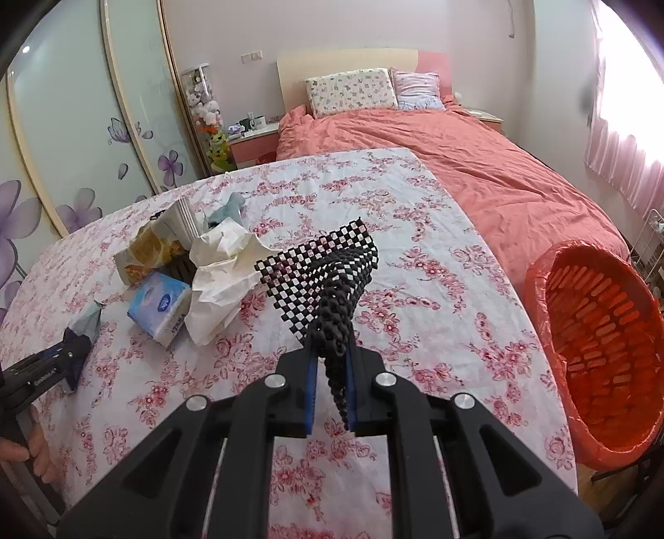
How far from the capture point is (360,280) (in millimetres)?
143

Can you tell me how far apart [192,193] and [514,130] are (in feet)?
10.932

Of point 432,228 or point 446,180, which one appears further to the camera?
point 446,180

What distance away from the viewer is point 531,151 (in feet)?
6.563

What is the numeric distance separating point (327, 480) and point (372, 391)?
0.086 metres

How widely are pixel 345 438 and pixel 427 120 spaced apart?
1.863 metres

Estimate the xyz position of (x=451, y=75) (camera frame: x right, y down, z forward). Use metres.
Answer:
(1.173, -1.893, 1.708)

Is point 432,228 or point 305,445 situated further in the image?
point 432,228

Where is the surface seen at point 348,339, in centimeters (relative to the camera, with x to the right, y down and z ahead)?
(0.7, 2.8, 10.2)

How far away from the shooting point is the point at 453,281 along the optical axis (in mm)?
193

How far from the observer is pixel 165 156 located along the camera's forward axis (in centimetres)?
148.6

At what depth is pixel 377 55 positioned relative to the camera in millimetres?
1538

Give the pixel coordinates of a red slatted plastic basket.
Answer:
(602,353)

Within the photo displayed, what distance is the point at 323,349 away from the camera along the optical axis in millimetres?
100

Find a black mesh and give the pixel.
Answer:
(328,274)

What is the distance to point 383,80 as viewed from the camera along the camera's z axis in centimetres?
159.0

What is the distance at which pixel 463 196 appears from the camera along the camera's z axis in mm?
741

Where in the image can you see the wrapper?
(89, 321)

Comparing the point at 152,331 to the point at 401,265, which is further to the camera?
the point at 401,265

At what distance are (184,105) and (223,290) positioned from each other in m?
2.408

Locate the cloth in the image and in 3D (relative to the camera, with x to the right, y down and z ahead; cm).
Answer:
(415,270), at (7.2, -0.1, 20.7)
